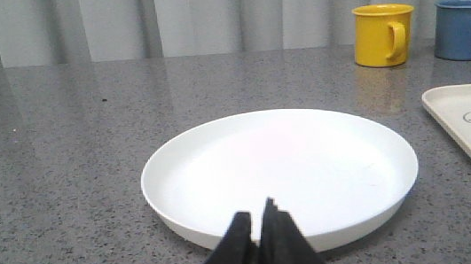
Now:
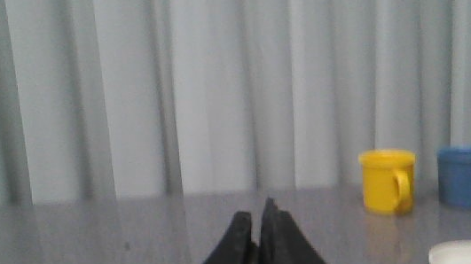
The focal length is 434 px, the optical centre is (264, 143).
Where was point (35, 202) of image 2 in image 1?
[5, 66]
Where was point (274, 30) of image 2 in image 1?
out of view
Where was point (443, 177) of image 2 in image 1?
[442, 28]
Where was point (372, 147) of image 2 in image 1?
[367, 3]
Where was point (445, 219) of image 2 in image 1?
[440, 69]
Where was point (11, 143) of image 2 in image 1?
out of view
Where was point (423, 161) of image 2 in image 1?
[420, 20]
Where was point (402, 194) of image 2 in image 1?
[397, 43]
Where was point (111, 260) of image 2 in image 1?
[88, 110]
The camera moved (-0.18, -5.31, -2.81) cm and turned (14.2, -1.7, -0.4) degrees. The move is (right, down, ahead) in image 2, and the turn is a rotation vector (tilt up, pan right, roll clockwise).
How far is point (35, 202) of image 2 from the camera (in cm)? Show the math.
Match in image 1: (5, 66)
Lens distortion: small
Corrected for the turn = (5, 66) rotated by (-14.2, 1.7, 0.4) degrees = (26, 173)
Shift in y = 173 - 202 = -29 px
Pixels from centre = 173 - 143 = 30 px
Depth = (focal length * move down - pixels from centre * move ahead) / shift = (434 * (-5.31) - 30 * (-2.81)) / (-29) = (-2304.54 - (-84.3)) / (-29) = -2220.24 / (-29) = 76.6 cm
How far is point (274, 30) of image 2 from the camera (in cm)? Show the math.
Match in image 1: out of view, so can't triangulate
Depth ≈ 72.3 cm
